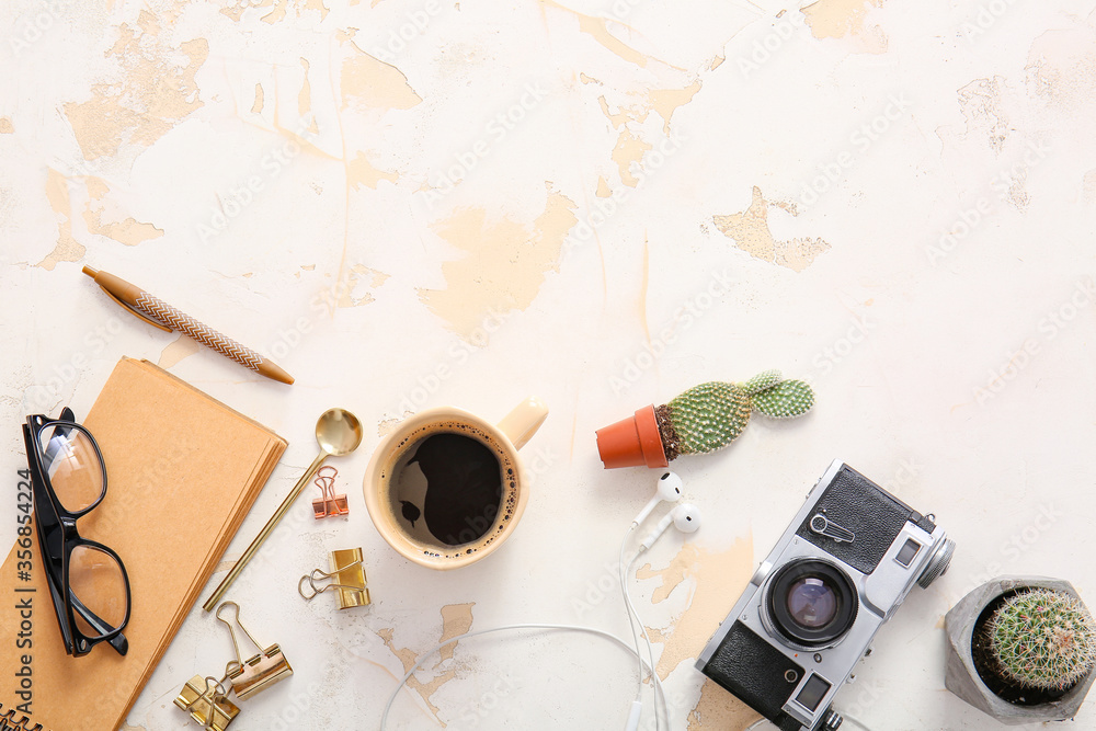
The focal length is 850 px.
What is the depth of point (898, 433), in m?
0.517
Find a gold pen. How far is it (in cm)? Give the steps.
Position in the image: (182, 323)
Edge pixels: (83, 271), (292, 380)
Apparent span = √((292 − 83)² + (380 − 271)²) = 236 px
Actual span ≈ 14.0 cm
Distance from the camera = focal length × actual span ÷ apparent span = 850 × 14.0 ÷ 236 = 50.4 cm
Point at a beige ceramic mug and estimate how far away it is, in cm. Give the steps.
Position in the image: (451, 483)
Edge pixels: (385, 538), (547, 407)
Apparent span = √((547 − 385)² + (538 − 407)²) = 208 px
Actual span ≈ 11.7 cm
Distance from the camera = focal length × actual span ÷ apparent span = 850 × 11.7 ÷ 208 = 47.8 cm
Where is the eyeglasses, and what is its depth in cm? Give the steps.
Position in the image: (60, 540)
Edge pixels: (49, 420), (98, 643)
Apparent span = √((98 − 49)² + (643 − 420)²) = 228 px
Actual span ≈ 13.4 cm
Distance from the camera = focal length × actual span ÷ apparent span = 850 × 13.4 ÷ 228 = 50.0 cm
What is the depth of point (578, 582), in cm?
50.9
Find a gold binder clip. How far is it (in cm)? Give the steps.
Position in the image: (254, 664)
Edge pixels: (225, 602), (266, 687)
Apparent span = √((266 − 225)² + (687 − 602)²) = 94 px
Actual span ≈ 5.6 cm
Distance from the camera = focal length × actual span ÷ apparent span = 850 × 5.6 ÷ 94 = 50.6 cm
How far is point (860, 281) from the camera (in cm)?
51.9
